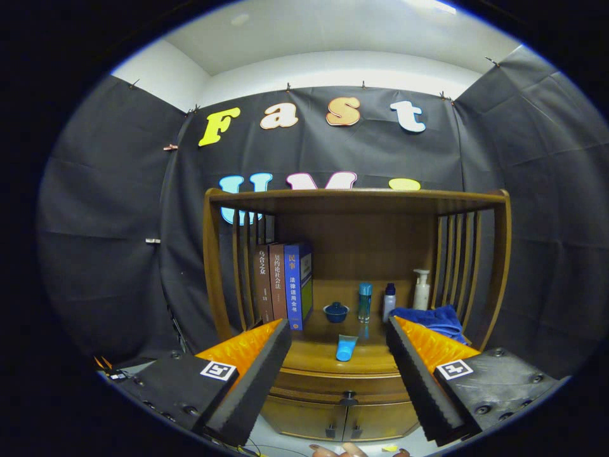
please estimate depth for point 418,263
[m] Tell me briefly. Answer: Point 418,263 lies at roughly 0.574 m from the camera.
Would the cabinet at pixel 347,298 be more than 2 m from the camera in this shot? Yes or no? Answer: No
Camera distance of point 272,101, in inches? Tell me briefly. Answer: Point 272,101 has a depth from the camera of 44.2 in.
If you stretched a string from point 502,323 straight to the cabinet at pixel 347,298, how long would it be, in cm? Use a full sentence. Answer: In the real scene, point 502,323 and the cabinet at pixel 347,298 are separated by 76.6 cm, point to point.
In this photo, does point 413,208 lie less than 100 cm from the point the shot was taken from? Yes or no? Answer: Yes
